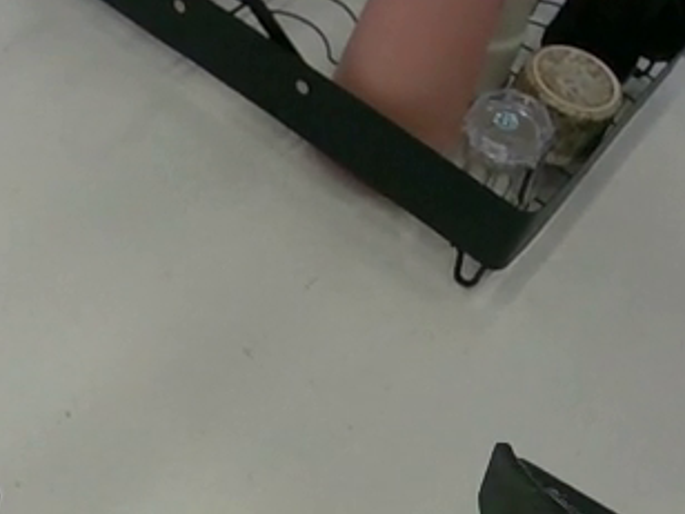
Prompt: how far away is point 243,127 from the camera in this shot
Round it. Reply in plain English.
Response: Estimated at 57 cm.

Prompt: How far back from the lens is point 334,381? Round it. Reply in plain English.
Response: Maybe 47 cm.

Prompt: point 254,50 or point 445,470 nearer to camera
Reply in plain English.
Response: Point 445,470 is closest.

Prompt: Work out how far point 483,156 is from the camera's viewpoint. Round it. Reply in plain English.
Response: Estimated at 48 cm.

